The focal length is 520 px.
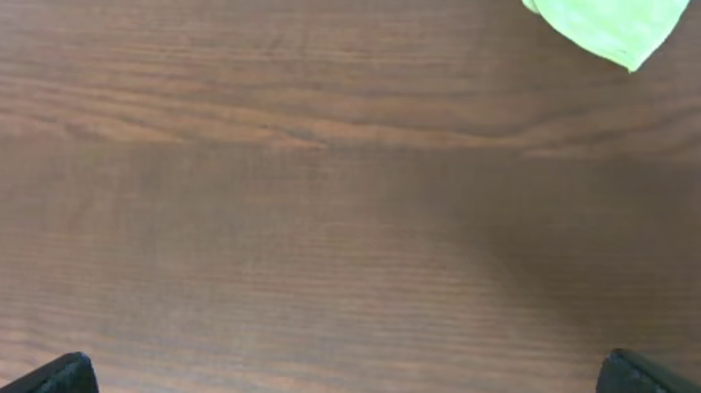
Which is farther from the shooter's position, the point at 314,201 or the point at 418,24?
the point at 418,24

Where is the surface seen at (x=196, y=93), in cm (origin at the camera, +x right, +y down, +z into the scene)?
(-12.1, -8.1, 40.3)

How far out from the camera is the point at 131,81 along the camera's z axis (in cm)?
41.1

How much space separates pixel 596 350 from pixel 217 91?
1.050 ft

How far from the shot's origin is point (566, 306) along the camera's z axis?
1.060ft

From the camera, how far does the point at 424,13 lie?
0.423 meters

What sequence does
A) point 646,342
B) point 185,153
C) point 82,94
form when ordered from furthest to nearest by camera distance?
point 82,94, point 185,153, point 646,342

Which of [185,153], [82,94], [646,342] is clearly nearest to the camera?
[646,342]

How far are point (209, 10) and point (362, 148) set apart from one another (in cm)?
18.9

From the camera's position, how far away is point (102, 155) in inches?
15.15

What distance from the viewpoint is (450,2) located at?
427 millimetres

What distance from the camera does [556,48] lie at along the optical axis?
1.323 feet

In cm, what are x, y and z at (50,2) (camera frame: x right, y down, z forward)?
(-26.7, -17.3, 45.2)

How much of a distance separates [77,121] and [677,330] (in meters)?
0.443

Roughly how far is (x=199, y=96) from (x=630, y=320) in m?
0.338

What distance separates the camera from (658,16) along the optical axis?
14.71 inches

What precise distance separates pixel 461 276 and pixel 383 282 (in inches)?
1.98

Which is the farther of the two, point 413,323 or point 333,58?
point 333,58

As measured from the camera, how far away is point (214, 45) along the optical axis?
0.422 metres

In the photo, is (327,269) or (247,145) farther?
(247,145)

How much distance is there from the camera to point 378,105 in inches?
15.33

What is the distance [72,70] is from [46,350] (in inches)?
8.90

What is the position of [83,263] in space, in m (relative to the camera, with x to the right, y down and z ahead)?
(-0.184, 0.046, 0.350)
